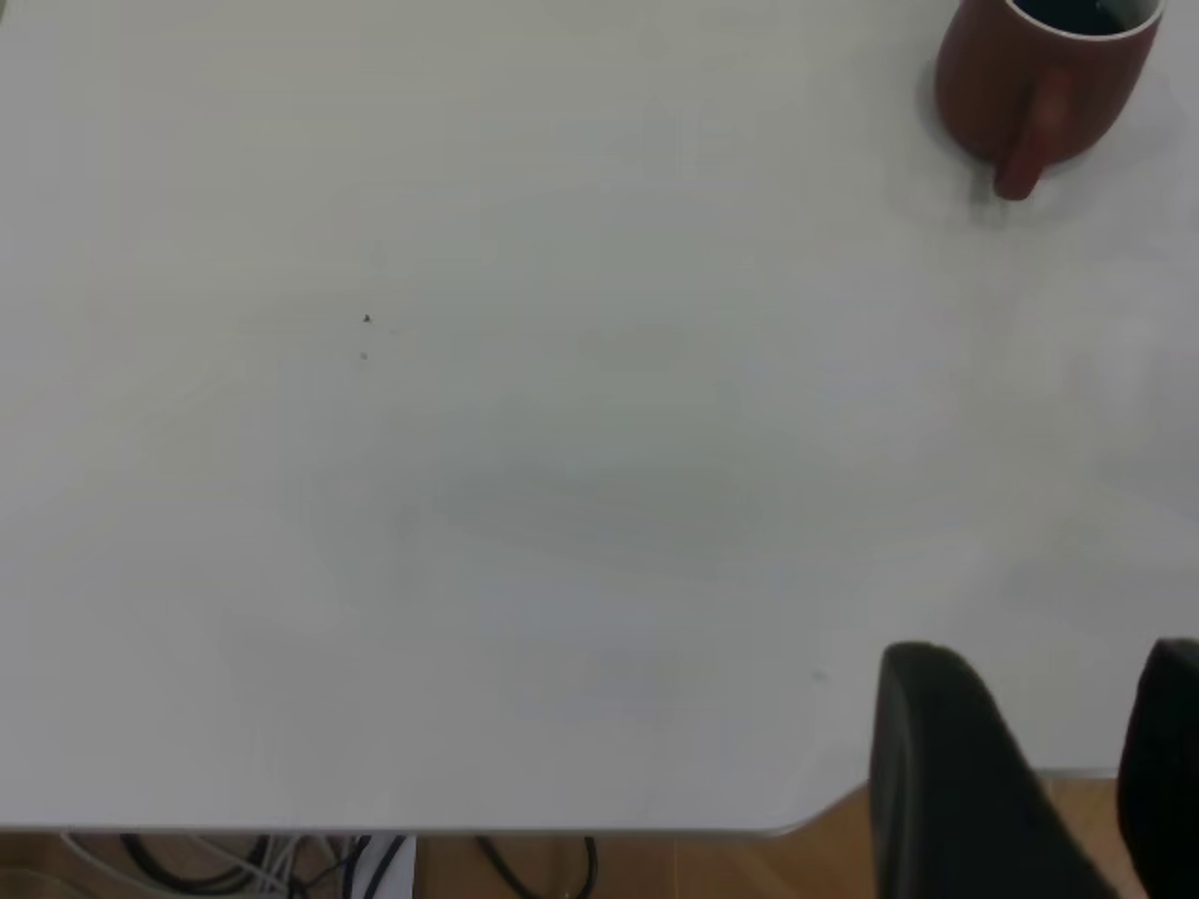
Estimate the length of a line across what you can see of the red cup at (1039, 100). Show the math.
Actual size ≈ 9.0 cm
Edge pixels: (935, 100), (1126, 100)
Size in pixels = 1126 − 935 = 191 px
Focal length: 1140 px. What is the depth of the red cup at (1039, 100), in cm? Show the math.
Distance = focal length × actual size ÷ size in pixels = 1140 × 9.0 ÷ 191 = 53.7 cm
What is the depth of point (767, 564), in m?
0.485
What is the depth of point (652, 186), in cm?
56.9
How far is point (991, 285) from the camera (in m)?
0.548
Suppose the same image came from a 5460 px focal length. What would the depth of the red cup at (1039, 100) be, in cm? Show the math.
Distance = focal length × actual size ÷ size in pixels = 5460 × 9.0 ÷ 191 = 257.3 cm
